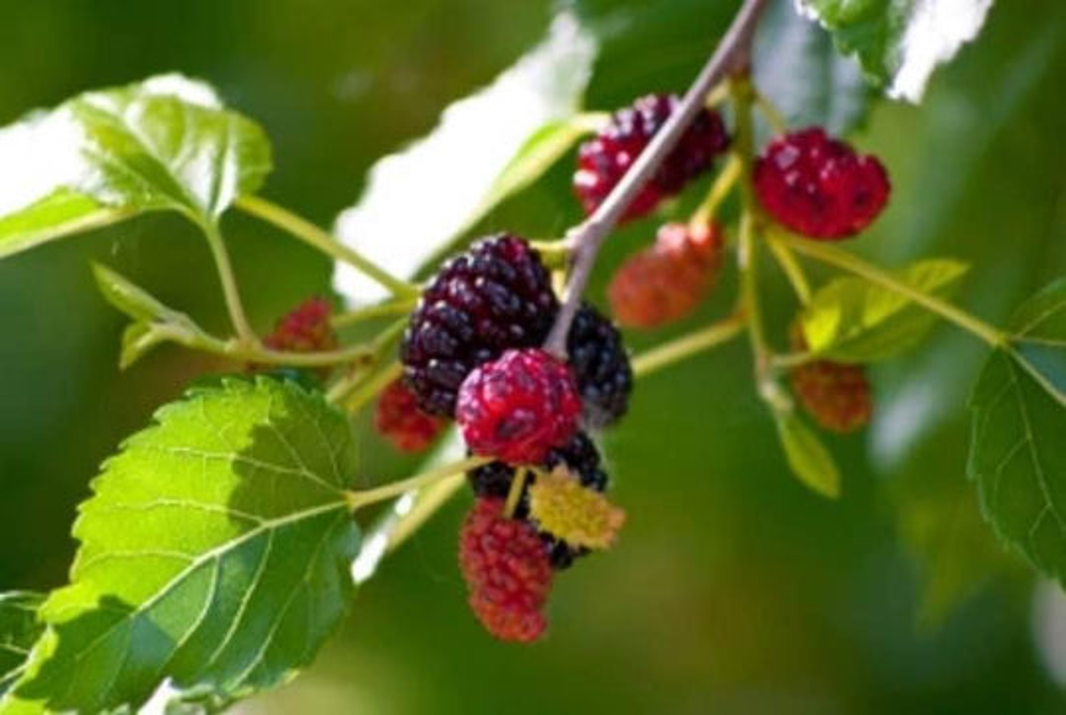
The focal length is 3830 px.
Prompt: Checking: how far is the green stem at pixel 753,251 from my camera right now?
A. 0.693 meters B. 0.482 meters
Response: B

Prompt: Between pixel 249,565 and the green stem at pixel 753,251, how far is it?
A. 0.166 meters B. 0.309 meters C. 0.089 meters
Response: C

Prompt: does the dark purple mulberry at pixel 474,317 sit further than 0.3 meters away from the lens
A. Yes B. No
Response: A

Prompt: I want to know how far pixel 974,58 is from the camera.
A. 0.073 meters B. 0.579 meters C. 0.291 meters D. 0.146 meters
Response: B

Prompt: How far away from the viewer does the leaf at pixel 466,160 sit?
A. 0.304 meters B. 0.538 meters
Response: B

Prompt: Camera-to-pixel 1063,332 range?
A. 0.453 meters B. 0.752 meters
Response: A

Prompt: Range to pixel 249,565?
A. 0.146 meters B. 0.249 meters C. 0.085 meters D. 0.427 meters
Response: D

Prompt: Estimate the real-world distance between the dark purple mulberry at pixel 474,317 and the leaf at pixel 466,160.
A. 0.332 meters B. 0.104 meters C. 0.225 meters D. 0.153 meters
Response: B

